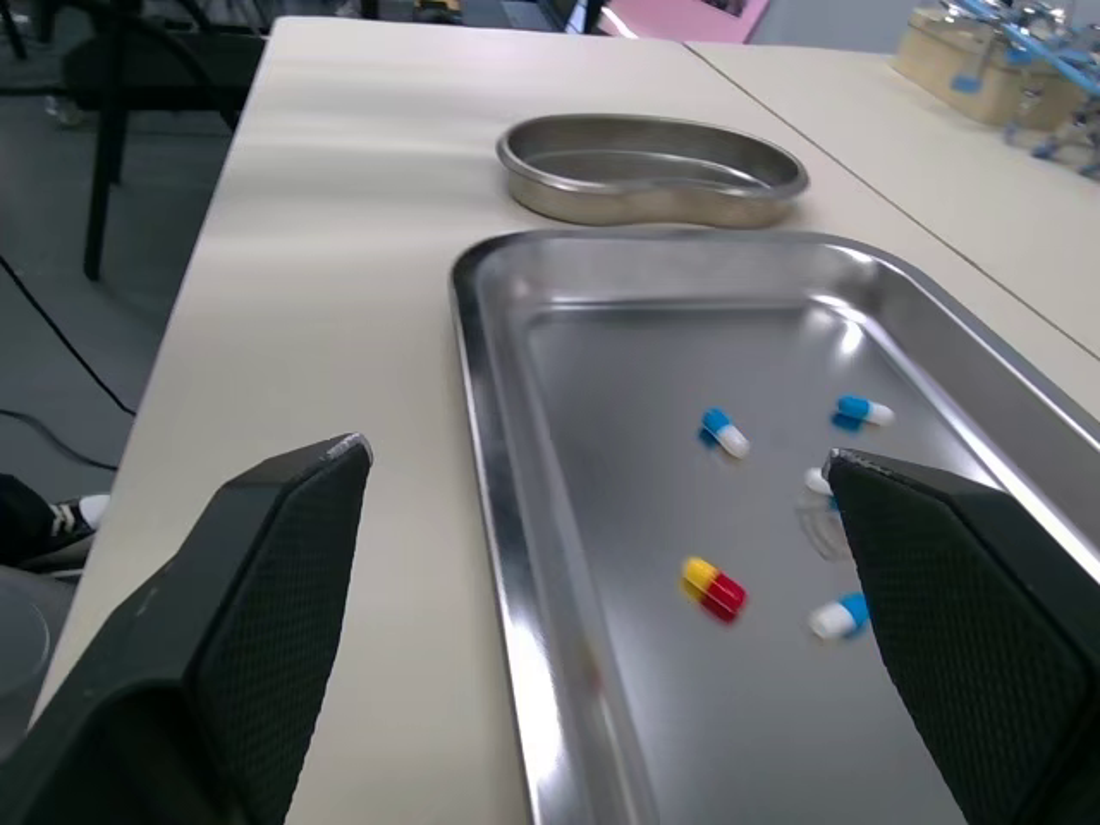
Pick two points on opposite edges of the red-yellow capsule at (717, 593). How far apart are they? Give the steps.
Real size ≈ 1.9 cm
Endpoints: (683, 567), (740, 611)
Size in pixels = √((740 − 683)² + (611 − 567)²) = 72 px
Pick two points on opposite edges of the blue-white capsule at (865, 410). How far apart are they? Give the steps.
Real size ≈ 2.3 cm
Endpoints: (837, 401), (893, 420)
Size in pixels = √((893 − 837)² + (420 − 401)²) = 59 px
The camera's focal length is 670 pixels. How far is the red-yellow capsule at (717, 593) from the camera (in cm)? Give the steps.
Distance = focal length × real size / size in pixels = 670 × 1.9 / 72 = 17.7 cm
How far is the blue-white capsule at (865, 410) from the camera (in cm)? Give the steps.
Distance = focal length × real size / size in pixels = 670 × 2.3 / 59 = 26.1 cm
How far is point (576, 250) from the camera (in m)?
0.289
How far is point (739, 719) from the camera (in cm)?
16.0
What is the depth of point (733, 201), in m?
0.348
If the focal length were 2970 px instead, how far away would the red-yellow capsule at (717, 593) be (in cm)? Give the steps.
Distance = focal length × real size / size in pixels = 2970 × 1.9 / 72 = 78.4 cm
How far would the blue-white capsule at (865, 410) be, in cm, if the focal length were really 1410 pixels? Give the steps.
Distance = focal length × real size / size in pixels = 1410 × 2.3 / 59 = 55.0 cm
